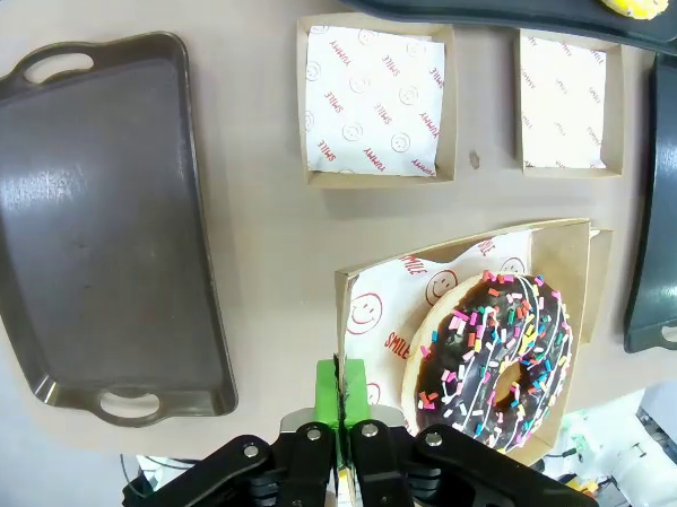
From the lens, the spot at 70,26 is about 29.5 centimeters away.
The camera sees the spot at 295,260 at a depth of 39.0 centimeters.
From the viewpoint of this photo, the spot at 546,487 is 7.4 centimeters away.
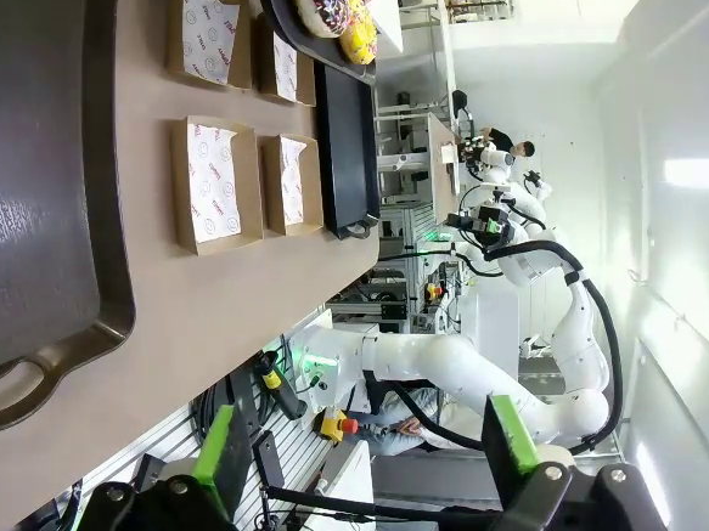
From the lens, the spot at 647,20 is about 234.8 centimeters away.
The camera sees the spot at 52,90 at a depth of 27.2 centimeters.
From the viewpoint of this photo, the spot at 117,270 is 33.5 centimeters away.
